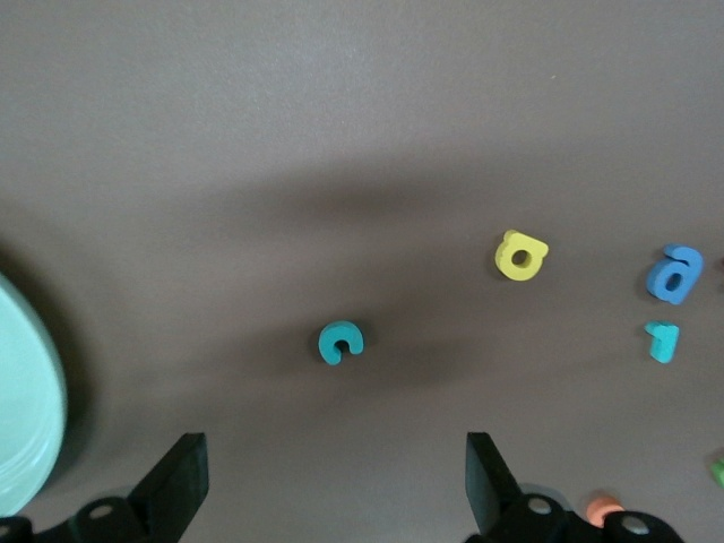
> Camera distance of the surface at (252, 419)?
~26.3 cm
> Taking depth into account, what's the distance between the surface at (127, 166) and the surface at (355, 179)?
~11.3 cm
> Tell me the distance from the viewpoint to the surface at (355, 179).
~22.6 cm
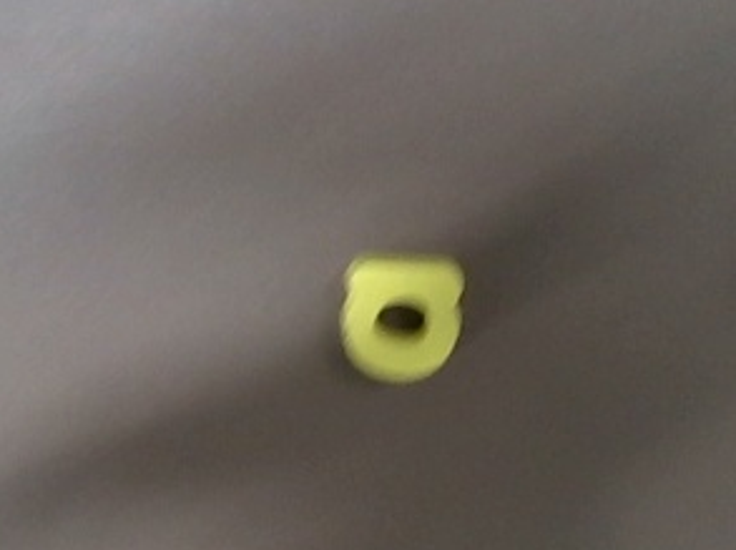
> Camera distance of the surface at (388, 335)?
~21.6 cm
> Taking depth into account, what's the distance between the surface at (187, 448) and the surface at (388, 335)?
~5.2 cm
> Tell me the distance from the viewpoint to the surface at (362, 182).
~21.0 cm
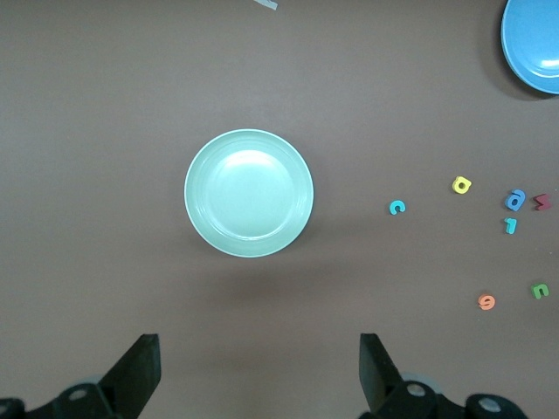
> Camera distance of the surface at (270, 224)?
~54.6 cm
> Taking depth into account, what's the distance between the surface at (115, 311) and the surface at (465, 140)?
~64.1 cm
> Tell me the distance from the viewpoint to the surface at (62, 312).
~56.5 cm
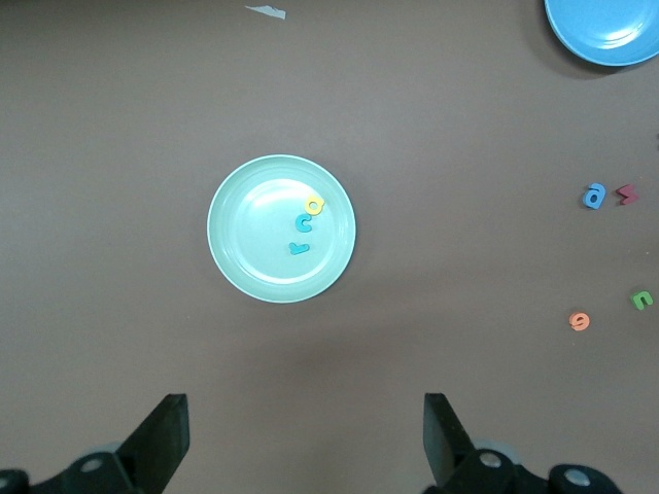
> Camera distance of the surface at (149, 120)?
~53.8 cm
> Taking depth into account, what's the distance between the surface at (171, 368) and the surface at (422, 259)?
~39.4 cm
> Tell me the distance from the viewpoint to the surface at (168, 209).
~55.1 cm
